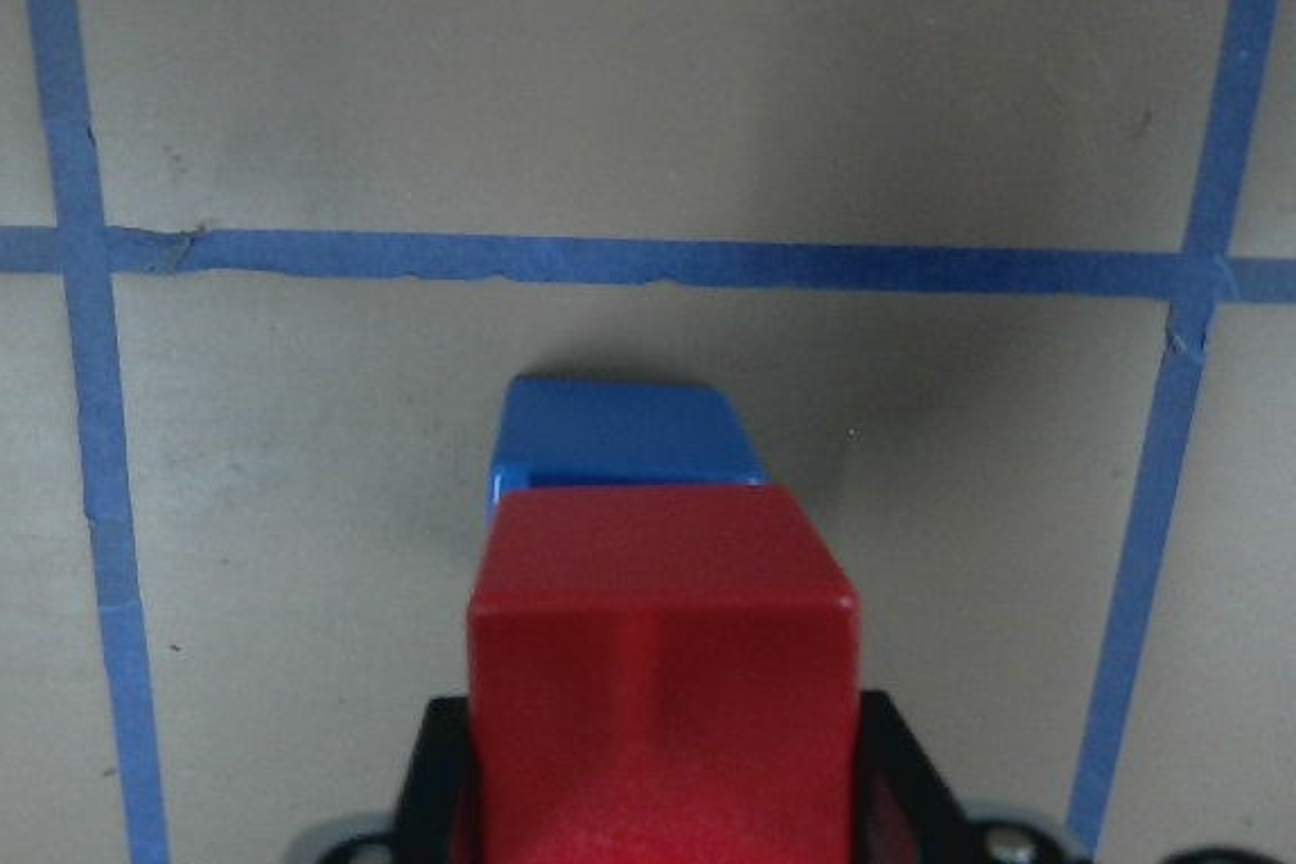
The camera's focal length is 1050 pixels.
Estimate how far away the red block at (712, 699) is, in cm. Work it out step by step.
Physical span ~ 5.1 cm
Edges: (470, 699), (856, 699)
Span in the image = 856 - 470 = 386 px
Depth = focal length * physical span / span in the image = 1050 * 5.1 / 386 = 13.9 cm
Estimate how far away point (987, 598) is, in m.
0.247
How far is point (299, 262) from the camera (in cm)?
22.2
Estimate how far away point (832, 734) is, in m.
0.140
